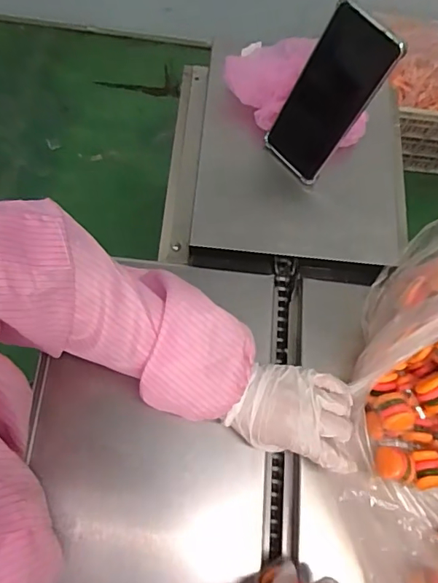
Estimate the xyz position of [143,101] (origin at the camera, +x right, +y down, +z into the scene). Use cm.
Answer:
(-25.1, -63.3, 160.4)

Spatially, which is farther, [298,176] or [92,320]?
[298,176]

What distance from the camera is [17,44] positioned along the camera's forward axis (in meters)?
1.592

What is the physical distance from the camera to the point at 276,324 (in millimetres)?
557

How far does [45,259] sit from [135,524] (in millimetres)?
261

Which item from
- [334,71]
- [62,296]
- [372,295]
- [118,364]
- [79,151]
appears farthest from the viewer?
[79,151]

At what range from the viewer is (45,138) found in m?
1.506

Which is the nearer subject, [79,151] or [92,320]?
[92,320]

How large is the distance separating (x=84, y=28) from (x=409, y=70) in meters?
1.064

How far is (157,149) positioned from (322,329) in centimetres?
115.3

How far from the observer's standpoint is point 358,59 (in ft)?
1.492

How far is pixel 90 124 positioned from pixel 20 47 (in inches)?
14.37

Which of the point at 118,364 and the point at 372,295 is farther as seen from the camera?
the point at 372,295

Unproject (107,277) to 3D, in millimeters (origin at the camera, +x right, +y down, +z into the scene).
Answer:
(-94, -12, 401)

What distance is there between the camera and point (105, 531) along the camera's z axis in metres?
0.437

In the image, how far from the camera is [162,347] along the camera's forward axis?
1.335 ft

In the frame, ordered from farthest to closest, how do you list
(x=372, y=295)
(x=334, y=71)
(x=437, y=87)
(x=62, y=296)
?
(x=437, y=87), (x=372, y=295), (x=334, y=71), (x=62, y=296)

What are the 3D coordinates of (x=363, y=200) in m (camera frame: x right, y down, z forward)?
(0.192, -0.122, 0.647)

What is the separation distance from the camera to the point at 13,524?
0.283 m

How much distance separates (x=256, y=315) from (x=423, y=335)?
0.608ft

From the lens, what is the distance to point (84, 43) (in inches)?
63.99

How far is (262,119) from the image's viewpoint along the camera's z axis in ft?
1.812

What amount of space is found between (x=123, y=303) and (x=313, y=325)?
23.2 cm
